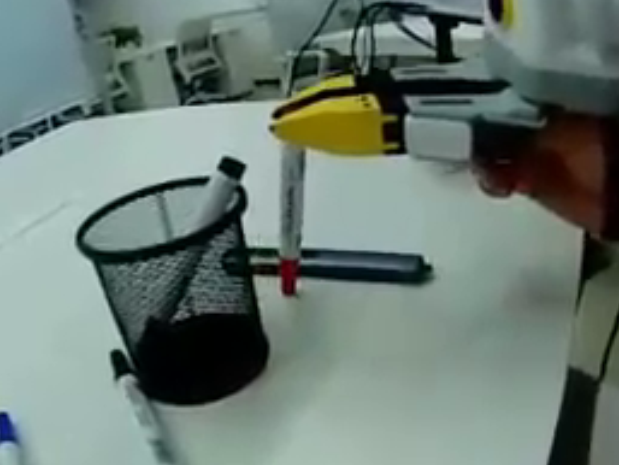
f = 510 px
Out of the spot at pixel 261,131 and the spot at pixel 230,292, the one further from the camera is the spot at pixel 261,131.
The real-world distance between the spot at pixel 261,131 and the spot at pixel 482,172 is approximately 51.0 cm.
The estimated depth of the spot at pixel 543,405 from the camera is 23.0 cm.
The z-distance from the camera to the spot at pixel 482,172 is 27.6 cm.
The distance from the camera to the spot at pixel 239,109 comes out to 91.8 cm.
